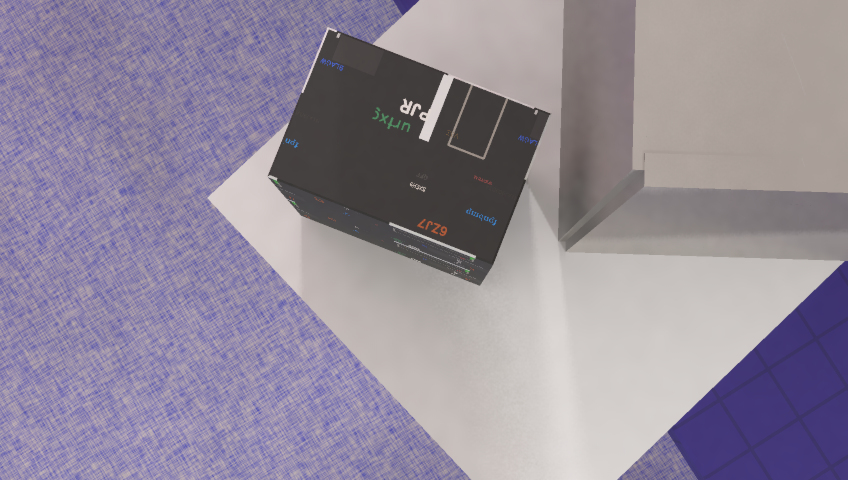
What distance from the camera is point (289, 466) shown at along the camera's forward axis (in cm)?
145.1

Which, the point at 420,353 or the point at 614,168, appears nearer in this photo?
the point at 614,168

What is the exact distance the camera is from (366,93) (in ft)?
1.88

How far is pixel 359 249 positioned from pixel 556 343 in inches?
3.93

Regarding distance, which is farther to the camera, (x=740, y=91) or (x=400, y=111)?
(x=400, y=111)

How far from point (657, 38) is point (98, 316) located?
1078 mm

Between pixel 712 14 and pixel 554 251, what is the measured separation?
0.27m

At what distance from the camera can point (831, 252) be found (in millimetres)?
673

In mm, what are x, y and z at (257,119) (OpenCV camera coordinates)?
(-156, -113, 1477)

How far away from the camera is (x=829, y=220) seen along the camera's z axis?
0.54 meters

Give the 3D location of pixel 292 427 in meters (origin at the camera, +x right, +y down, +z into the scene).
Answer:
(-0.122, 0.173, 1.454)

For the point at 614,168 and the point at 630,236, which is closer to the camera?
the point at 614,168

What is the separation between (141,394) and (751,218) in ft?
3.29

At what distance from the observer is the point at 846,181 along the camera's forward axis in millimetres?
455

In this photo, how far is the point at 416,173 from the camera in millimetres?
571

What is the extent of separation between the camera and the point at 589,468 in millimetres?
712

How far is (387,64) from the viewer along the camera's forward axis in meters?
0.57
